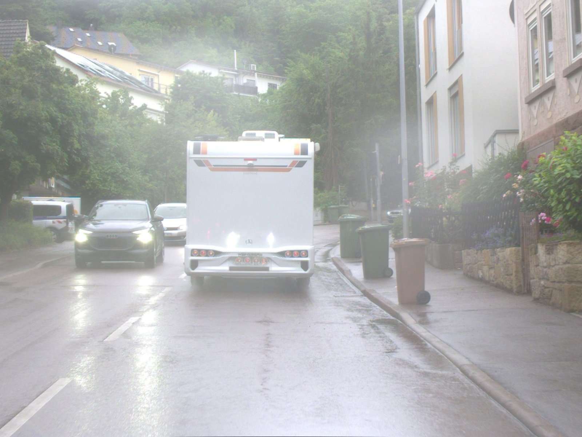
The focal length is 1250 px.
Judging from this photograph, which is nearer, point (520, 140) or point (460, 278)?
point (460, 278)

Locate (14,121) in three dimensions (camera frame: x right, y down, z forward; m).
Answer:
(-7.54, -2.64, 33.89)

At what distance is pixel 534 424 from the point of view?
869 centimetres

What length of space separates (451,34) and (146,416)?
3305 centimetres

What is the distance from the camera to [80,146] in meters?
35.6

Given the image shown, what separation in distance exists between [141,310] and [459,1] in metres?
23.4

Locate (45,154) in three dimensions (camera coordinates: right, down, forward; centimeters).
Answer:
(-679, -176, 3437)

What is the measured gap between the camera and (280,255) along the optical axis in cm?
2095

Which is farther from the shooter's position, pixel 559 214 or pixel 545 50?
pixel 545 50

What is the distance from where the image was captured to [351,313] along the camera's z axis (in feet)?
57.2

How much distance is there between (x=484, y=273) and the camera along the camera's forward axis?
21964 mm

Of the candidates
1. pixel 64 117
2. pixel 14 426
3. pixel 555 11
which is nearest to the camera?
pixel 14 426

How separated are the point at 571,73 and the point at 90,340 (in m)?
12.5

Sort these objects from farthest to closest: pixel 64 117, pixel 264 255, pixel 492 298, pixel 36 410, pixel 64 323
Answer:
pixel 64 117 > pixel 264 255 > pixel 492 298 > pixel 64 323 > pixel 36 410

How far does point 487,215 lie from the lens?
21.6m

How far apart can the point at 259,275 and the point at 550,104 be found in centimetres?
784

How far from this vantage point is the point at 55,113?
33436mm

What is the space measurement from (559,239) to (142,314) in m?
6.29

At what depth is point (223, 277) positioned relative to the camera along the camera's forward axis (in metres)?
20.9

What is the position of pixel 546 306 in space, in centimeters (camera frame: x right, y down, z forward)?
(341, 117, 1669)

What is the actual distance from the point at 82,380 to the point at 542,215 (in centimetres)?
1204

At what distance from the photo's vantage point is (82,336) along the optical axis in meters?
14.5

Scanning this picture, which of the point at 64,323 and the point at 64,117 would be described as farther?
the point at 64,117
